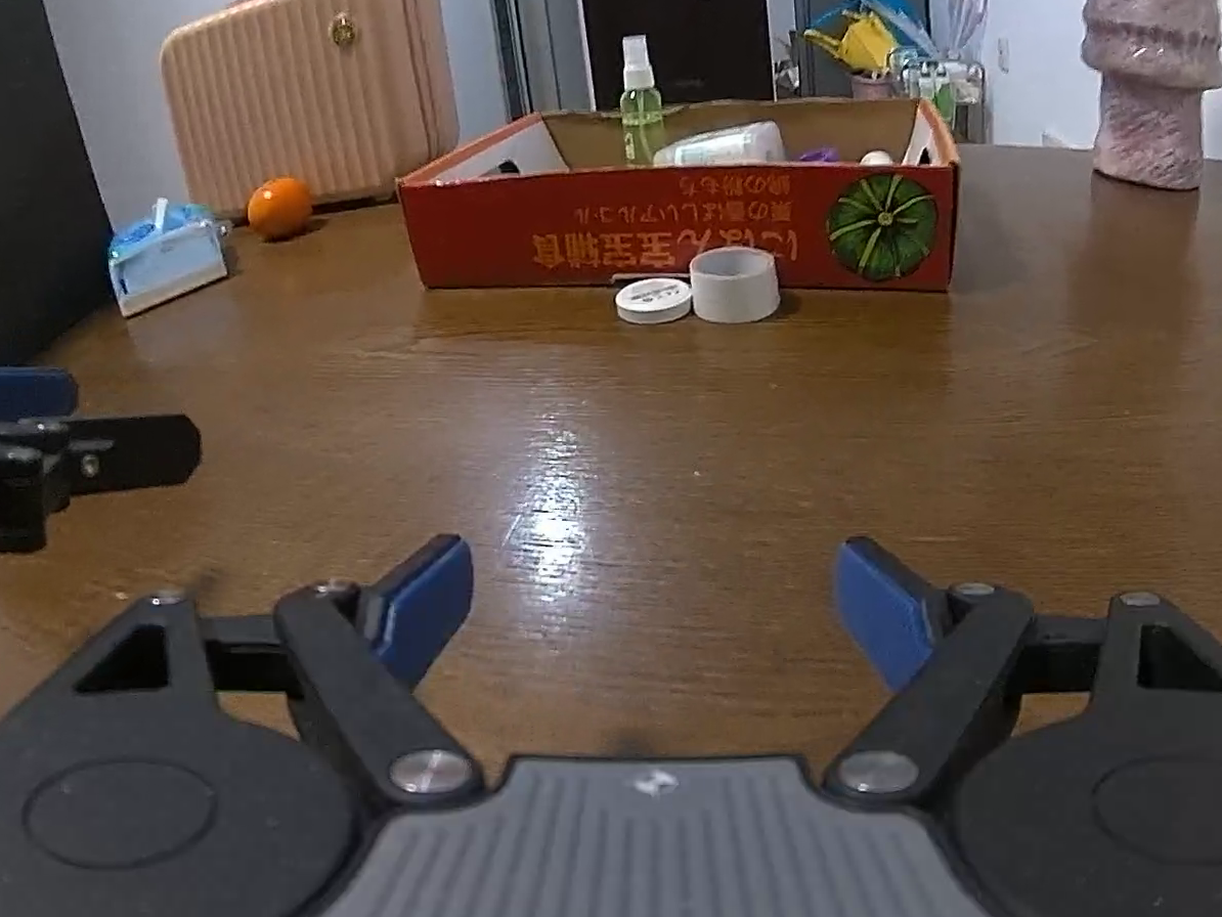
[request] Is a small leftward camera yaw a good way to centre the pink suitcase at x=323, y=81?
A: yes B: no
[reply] A
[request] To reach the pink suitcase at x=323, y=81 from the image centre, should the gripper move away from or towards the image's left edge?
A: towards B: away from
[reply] A
